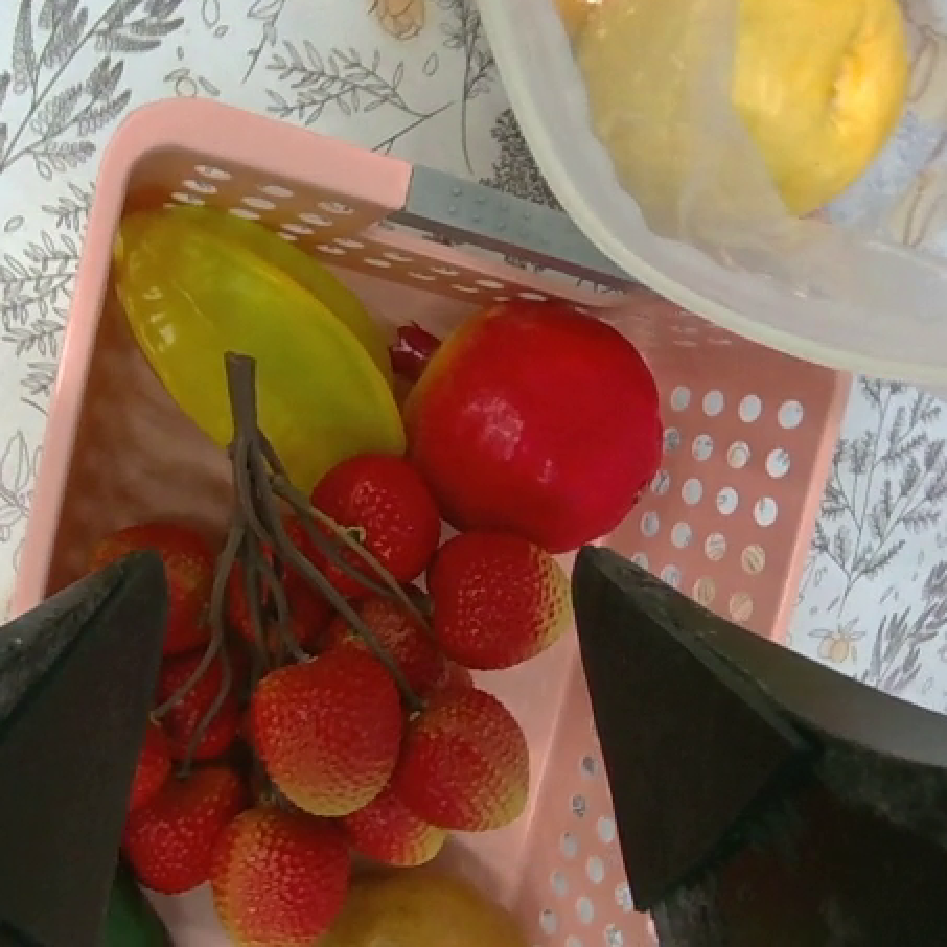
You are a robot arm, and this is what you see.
Width of the red fruit near [532, 402] please.
(A) 0.145 metres
(B) 0.067 metres
(C) 0.314 metres
(D) 0.679 metres
(B)
which one closer to camera, the red fruit near [532, 402] or the pink basket?
(A) the pink basket
(B) the red fruit
(B)
